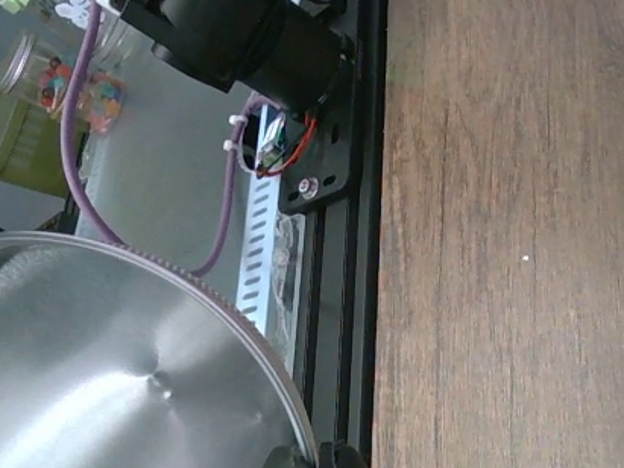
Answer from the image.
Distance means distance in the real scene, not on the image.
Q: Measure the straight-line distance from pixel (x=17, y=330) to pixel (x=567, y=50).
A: around 29.0 cm
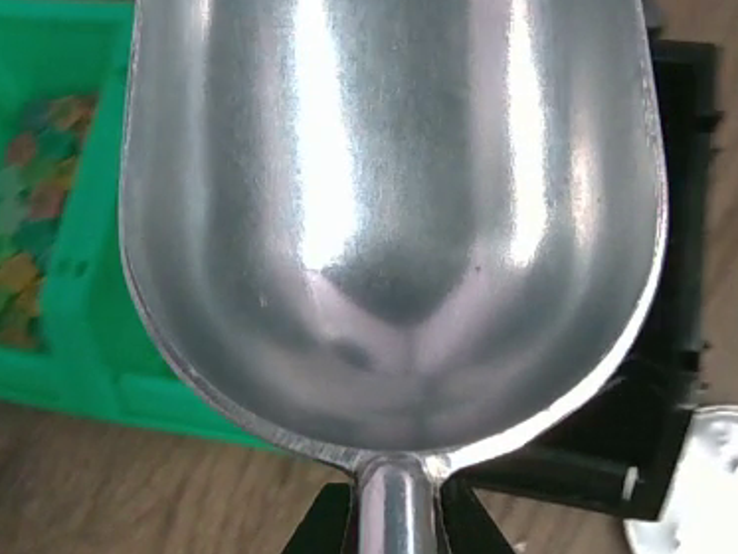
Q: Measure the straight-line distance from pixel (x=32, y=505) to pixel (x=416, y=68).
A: around 32.8 cm
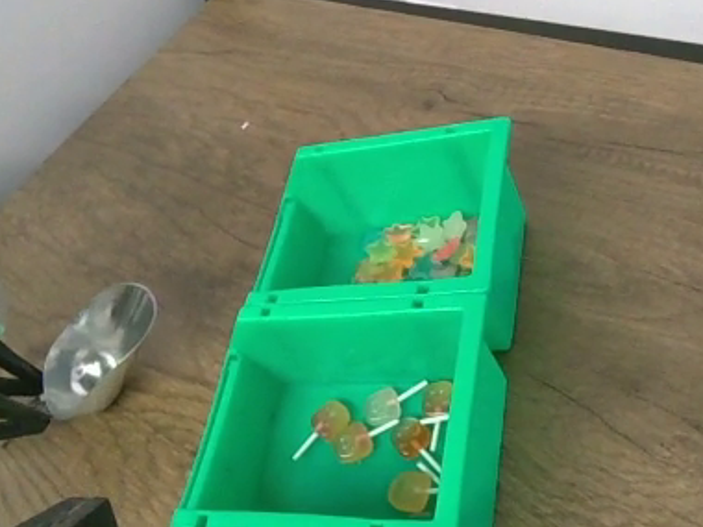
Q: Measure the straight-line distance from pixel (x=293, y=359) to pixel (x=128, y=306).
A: around 13.7 cm
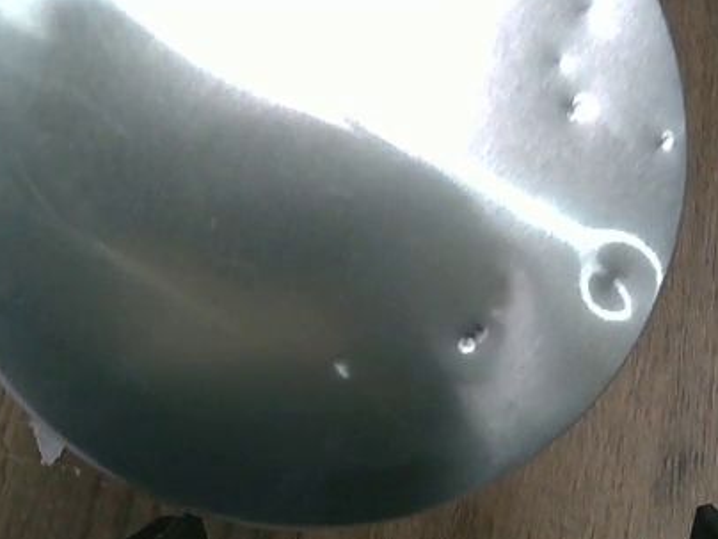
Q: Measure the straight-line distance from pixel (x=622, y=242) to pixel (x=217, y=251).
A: around 4.5 cm
